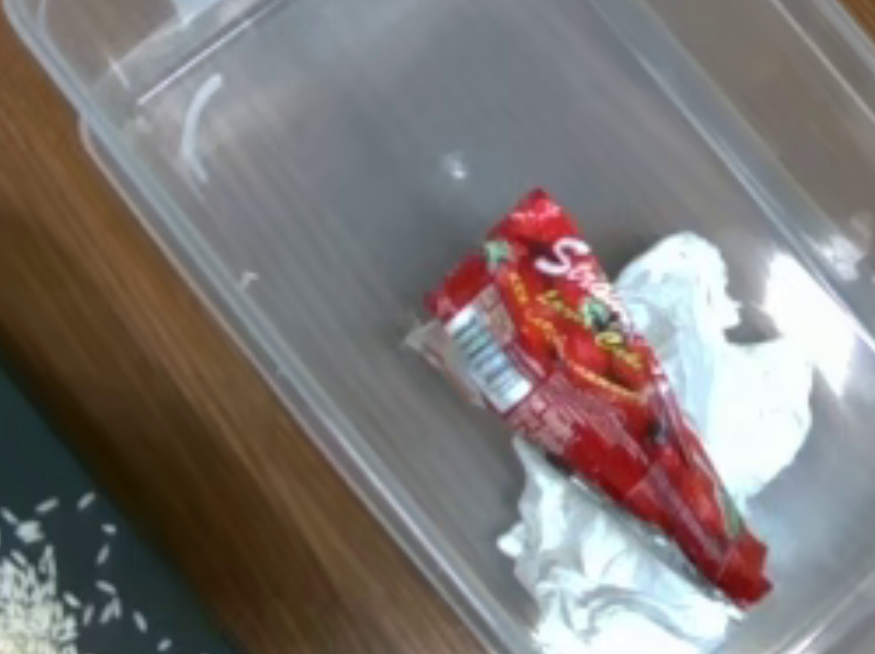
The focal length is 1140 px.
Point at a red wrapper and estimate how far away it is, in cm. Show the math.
Pixel: (537, 344)
Endpoints: (474, 259), (764, 548)
Apparent size = sqrt((764 - 474)^2 + (548 - 259)^2) = 409 px
Actual size ≈ 12.2 cm
Depth = focal length * actual size / apparent size = 1140 * 12.2 / 409 = 34.0 cm
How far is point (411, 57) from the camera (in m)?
0.41
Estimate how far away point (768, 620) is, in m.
0.40
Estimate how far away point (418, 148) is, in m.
0.41
